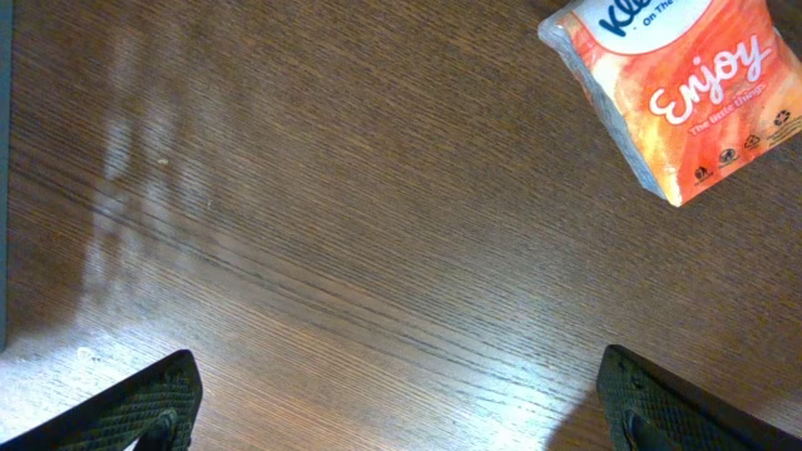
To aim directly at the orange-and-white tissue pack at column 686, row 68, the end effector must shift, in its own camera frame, up.
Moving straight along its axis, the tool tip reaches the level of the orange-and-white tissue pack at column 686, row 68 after 5 cm.
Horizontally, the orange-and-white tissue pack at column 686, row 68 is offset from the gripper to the right.
